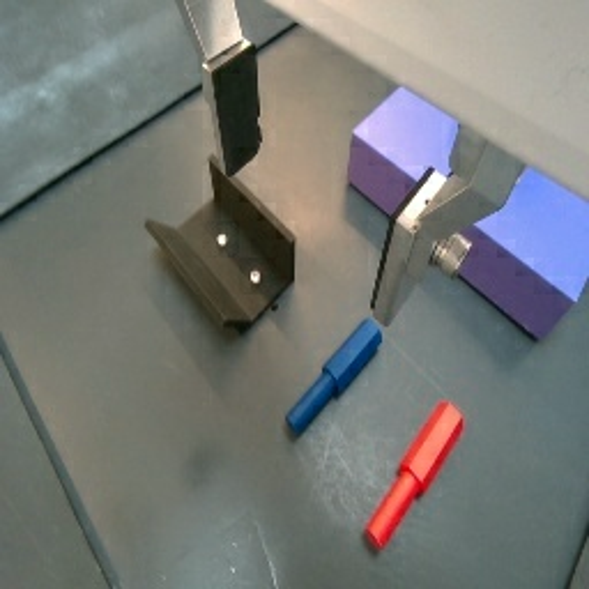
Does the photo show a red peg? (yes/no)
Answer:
yes
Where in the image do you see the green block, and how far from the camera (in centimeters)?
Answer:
no green block in this image
